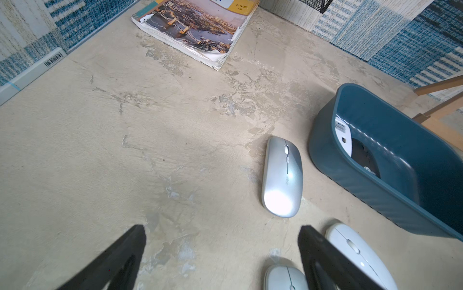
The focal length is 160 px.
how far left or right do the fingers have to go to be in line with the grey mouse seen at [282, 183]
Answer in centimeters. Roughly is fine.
7 centimeters right.

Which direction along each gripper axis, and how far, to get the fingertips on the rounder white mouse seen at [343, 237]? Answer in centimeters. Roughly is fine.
16 centimeters right, 11 centimeters down, 7 centimeters forward.

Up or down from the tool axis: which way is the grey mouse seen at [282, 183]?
Down.

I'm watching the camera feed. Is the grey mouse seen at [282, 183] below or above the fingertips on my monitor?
Above.

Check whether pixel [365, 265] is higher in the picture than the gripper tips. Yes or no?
No.

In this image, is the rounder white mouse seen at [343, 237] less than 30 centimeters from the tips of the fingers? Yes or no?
Yes.

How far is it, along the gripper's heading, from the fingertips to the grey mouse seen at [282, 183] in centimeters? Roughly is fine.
About 10 centimeters.

